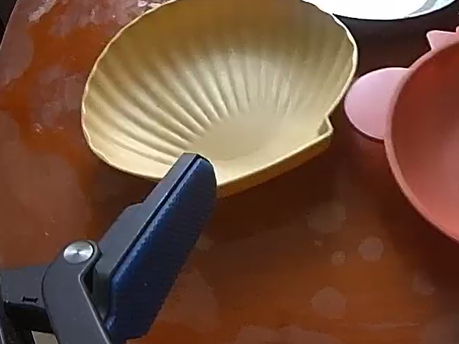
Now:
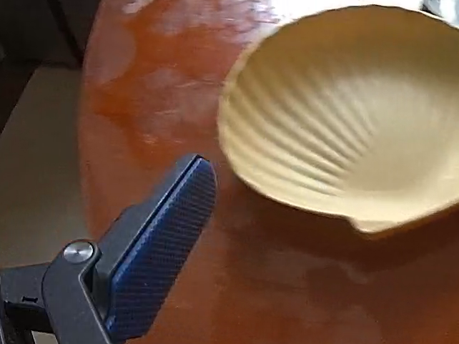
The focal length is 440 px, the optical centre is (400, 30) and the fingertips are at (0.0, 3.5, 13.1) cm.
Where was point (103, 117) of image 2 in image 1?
[3, 113]
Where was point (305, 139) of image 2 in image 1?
[160, 117]
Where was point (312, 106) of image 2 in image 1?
[169, 86]
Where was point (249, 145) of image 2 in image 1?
[110, 125]
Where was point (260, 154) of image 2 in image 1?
[119, 132]
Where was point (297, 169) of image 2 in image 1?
[151, 145]
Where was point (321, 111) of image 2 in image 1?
[177, 89]
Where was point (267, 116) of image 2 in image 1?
[128, 98]
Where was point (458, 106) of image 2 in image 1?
[304, 75]
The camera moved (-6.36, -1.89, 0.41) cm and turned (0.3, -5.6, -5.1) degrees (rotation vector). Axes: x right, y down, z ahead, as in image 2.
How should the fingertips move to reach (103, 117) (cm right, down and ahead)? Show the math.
Same point in image 1: (3, 113)
Lens distortion: significant, but it mostly cancels in the depth
Without the rotation = (3, 113) rotated by (-0.3, 5.6, 5.1) degrees = (69, 78)
Disparity in y = 78 - 117 = -39 px
Pixels from centre = 78 - 30 = 48 px
Depth = (focal length * move down - pixels from centre * move ahead) / disparity = (440 * (-1.89) - 48 * 0.41) / (-39) = (-831.6 - 19.68) / (-39) = -851.28 / (-39) = 21.8 cm
Right of the camera ≈ -18.0 cm
Down from the camera ≈ 5.3 cm
From the fingertips = (right, down, depth) - fingertips = (-18.0, 5.3, 21.8) - (0.0, 3.5, 13.1) = (-18.0, 1.8, 8.7) cm
Between the fingers? no
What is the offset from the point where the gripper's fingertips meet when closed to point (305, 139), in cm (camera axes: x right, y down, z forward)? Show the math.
Same point in image 1: (160, 117)
Lens distortion: too large to triangulate
Depth ≈ 21.5 cm
Right of the camera ≈ -4.8 cm
Down from the camera ≈ 5.6 cm
From the fingertips = (right, down, depth) - fingertips = (-4.8, 5.6, 21.5) - (0.0, 3.5, 13.1) = (-4.8, 2.1, 8.4) cm
Between the fingers? no
